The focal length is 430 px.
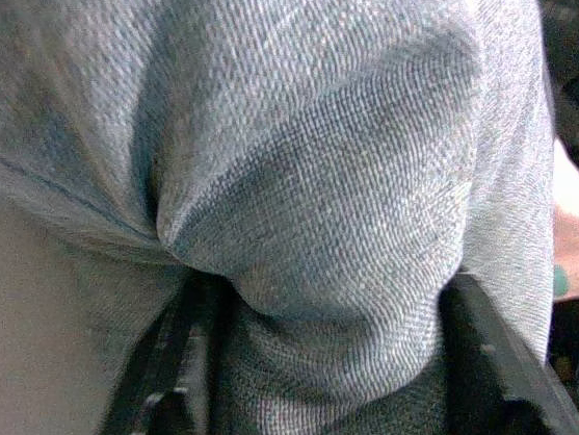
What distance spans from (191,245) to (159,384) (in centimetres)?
2.3

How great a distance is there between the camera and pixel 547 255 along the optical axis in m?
0.12

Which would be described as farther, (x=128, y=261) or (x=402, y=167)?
(x=128, y=261)

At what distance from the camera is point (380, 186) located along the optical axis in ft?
0.20

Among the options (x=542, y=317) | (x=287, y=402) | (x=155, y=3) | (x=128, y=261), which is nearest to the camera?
(x=155, y=3)

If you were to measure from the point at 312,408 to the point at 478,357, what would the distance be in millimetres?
31

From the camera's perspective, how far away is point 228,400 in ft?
0.27

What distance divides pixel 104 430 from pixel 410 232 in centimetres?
5.5

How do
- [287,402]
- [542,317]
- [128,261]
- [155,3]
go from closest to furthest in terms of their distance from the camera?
1. [155,3]
2. [287,402]
3. [128,261]
4. [542,317]

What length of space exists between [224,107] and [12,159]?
38mm

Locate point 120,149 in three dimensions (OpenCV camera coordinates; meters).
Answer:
(-0.024, -0.010, 0.061)

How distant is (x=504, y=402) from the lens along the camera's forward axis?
0.07 meters

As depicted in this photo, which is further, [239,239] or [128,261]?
[128,261]

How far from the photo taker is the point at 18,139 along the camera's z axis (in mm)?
66

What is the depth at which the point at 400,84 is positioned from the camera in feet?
0.20

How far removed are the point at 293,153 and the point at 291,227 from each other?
0.01 m

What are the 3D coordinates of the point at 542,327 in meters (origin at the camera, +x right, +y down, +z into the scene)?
(0.073, 0.032, 0.121)

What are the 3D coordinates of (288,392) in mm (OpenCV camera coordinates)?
(0, 32, 76)

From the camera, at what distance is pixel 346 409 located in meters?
0.08

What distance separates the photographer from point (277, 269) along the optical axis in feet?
0.23

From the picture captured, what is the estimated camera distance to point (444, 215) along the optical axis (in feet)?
0.22

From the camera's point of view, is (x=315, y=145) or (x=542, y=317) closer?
(x=315, y=145)

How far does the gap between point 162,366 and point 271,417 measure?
0.02 m
